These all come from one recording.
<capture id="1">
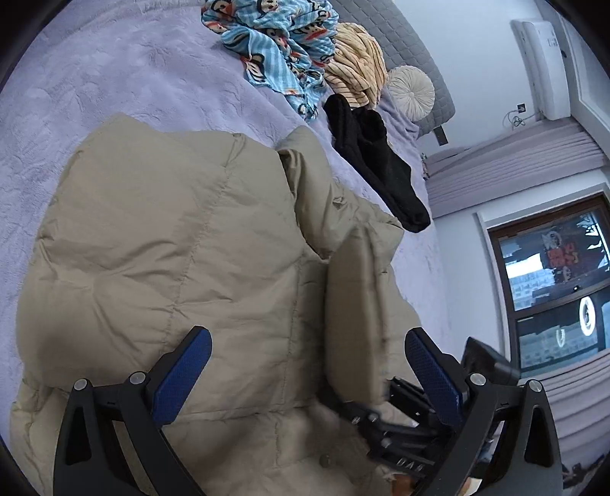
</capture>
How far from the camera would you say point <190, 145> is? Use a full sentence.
The picture puts point <190, 145> at a depth of 0.144m.
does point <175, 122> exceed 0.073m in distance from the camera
Yes.
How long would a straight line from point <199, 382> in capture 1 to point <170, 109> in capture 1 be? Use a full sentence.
Going straight from point <199, 382> in capture 1 to point <170, 109> in capture 1 covers 0.231m.
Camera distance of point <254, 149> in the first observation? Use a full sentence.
By my estimate, point <254, 149> in the first observation is 0.189m from the camera.
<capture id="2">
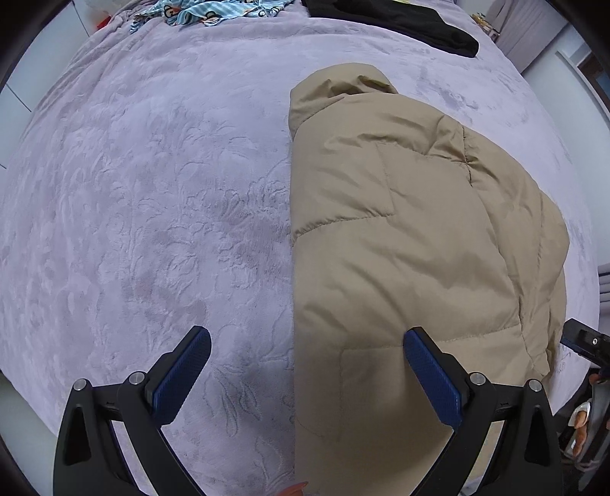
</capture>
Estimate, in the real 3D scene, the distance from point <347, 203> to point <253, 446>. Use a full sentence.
Taking depth into account, point <347, 203> and point <253, 446> are 0.219m apart.
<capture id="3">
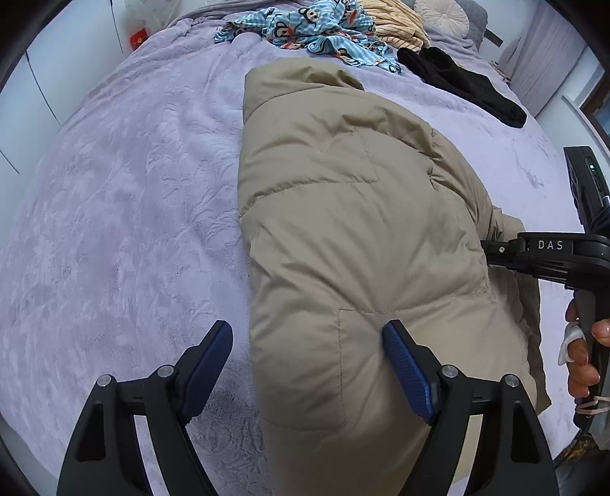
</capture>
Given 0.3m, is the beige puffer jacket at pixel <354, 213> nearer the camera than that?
Yes.
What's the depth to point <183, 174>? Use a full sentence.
From where the picture was taken, point <183, 174> is about 0.222m away.
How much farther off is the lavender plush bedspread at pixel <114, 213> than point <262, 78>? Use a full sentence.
The offset in depth of the lavender plush bedspread at pixel <114, 213> relative to point <262, 78> is 0.035m.
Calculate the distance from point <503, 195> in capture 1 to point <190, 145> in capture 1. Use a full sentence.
The vector from point <503, 195> in capture 1 to point <190, 145> in capture 1 has a length of 1.860m.
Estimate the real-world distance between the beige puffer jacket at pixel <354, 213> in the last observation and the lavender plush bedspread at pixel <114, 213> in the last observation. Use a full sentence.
The 3D distance between the beige puffer jacket at pixel <354, 213> in the last observation and the lavender plush bedspread at pixel <114, 213> in the last observation comes to 0.254m.
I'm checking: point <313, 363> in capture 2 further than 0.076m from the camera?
Yes.
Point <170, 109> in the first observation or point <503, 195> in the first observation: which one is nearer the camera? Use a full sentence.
Of point <170, 109> in the first observation and point <503, 195> in the first observation, the one in front from the camera's view is point <170, 109> in the first observation.
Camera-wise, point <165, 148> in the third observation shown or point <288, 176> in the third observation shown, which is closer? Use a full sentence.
Depth-wise, of point <165, 148> in the third observation shown and point <288, 176> in the third observation shown, the nearer is point <288, 176> in the third observation shown.
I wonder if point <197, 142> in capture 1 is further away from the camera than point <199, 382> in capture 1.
Yes.
